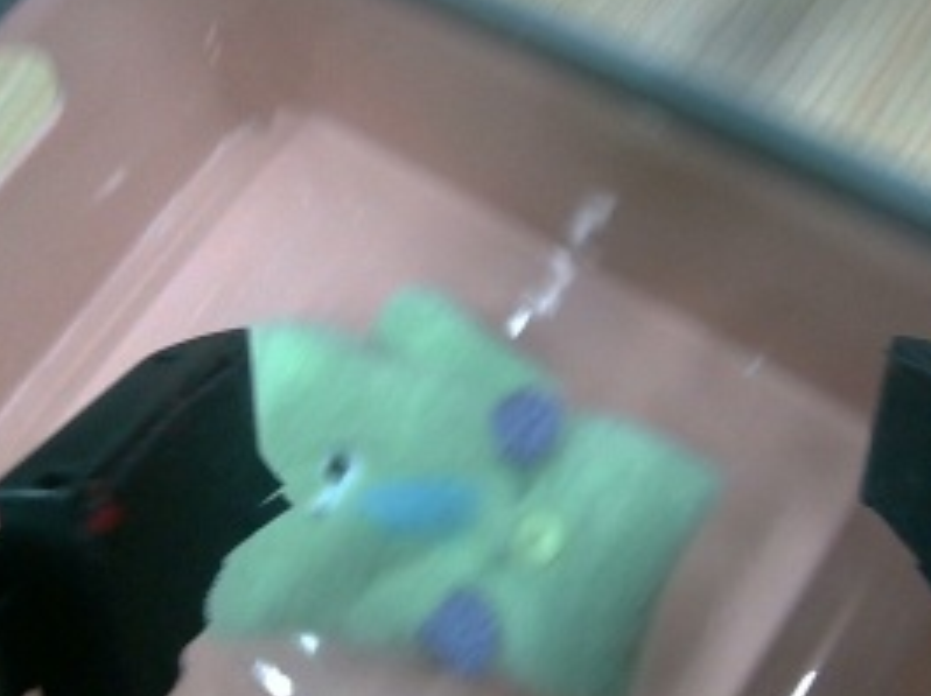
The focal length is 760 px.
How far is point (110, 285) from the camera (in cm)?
25.2
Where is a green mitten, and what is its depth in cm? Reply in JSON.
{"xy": [474, 543], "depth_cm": 15.9}
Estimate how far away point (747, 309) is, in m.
0.175
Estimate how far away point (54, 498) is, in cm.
6.1
